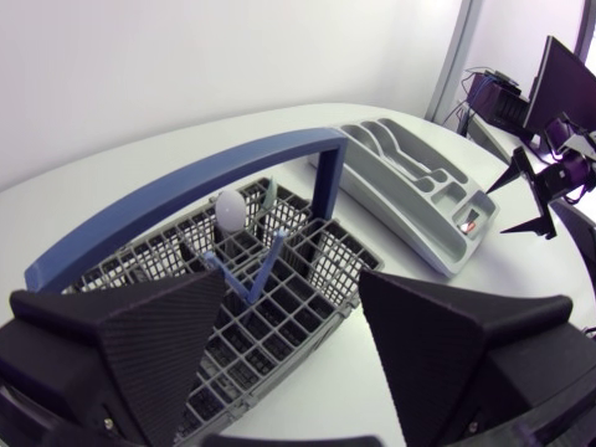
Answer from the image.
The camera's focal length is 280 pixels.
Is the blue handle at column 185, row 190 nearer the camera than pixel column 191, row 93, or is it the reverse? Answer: The blue handle at column 185, row 190.
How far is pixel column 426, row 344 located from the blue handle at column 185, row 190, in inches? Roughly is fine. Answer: roughly 4 inches
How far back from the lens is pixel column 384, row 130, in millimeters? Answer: 588 millimeters from the camera.
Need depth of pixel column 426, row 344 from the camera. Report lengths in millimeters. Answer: I'd say 64 millimeters.
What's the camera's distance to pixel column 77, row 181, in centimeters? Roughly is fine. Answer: About 39 centimeters from the camera.
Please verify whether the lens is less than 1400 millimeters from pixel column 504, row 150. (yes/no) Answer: yes
